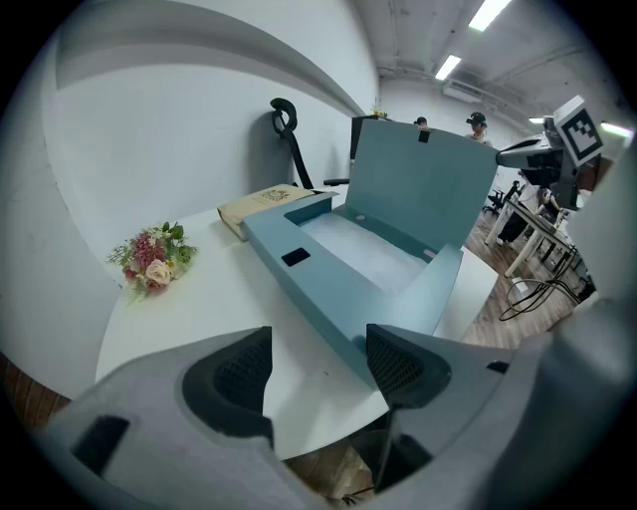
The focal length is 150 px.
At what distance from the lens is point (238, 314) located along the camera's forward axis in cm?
17.7

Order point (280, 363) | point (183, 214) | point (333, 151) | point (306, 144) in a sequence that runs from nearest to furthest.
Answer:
point (280, 363) → point (183, 214) → point (306, 144) → point (333, 151)

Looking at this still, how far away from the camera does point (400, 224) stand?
31.5 centimetres

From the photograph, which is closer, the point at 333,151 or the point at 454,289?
the point at 454,289

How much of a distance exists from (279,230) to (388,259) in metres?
0.189

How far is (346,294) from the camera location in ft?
0.443

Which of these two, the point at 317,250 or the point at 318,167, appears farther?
the point at 318,167

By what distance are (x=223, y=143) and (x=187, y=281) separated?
65.0 centimetres

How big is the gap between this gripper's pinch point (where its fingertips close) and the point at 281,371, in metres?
0.086

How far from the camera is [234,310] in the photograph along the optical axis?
0.181m

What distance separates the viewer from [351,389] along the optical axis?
11.5 cm

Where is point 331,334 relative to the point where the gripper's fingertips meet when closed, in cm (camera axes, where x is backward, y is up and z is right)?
(-1.9, -2.3, 0.5)

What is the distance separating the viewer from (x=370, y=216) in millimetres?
364

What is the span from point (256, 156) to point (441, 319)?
985 mm

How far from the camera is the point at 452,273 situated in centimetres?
15.8

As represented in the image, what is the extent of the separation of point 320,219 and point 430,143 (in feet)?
0.964

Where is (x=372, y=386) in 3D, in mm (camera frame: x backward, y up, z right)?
(-114, -134, 54)

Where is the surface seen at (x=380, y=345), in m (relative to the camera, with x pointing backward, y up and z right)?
(-0.073, -0.053, 0.035)

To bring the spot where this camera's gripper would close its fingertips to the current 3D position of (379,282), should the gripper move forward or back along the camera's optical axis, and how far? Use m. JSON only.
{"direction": "forward", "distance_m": 0.100}

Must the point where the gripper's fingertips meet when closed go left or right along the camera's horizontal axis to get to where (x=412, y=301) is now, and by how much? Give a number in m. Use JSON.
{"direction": "right", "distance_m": 0.087}

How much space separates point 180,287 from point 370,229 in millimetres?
391

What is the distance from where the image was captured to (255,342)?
0.237ft

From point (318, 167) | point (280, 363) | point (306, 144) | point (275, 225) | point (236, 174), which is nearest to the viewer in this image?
point (280, 363)

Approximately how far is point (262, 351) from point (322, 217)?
0.313m

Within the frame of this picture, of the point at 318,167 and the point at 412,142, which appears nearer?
the point at 412,142

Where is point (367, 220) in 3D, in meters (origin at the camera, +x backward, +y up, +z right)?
(-0.350, 0.077, 0.120)

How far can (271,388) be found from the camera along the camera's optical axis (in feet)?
0.374
